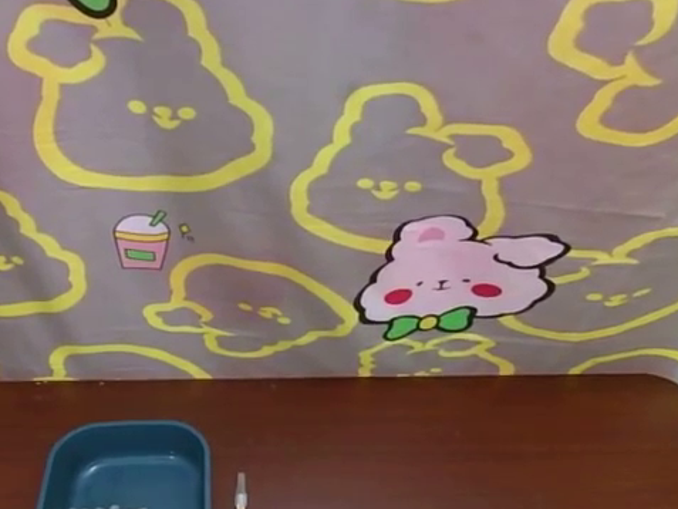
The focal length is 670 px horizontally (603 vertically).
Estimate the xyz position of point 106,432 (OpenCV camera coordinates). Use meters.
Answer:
(-0.240, 0.203, 0.651)

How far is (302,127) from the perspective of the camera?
22.41 inches

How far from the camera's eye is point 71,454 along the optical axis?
63.2 cm

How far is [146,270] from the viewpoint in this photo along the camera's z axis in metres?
0.681

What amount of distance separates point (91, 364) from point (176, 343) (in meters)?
0.114

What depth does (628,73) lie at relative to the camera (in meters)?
0.530

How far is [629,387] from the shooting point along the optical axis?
870 millimetres

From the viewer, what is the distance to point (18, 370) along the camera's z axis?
766mm

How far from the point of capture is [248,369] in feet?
2.635

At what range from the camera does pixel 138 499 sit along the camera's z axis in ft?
2.118

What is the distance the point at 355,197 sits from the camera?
0.625 m

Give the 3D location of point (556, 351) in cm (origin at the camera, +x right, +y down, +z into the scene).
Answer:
(25.0, 12.8, 81.4)

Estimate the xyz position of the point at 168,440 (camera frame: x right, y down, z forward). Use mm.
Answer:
(-176, 214, 661)

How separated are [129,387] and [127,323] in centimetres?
11.9

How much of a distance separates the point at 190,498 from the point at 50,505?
14.2 cm

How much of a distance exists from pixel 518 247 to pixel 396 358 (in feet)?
0.710
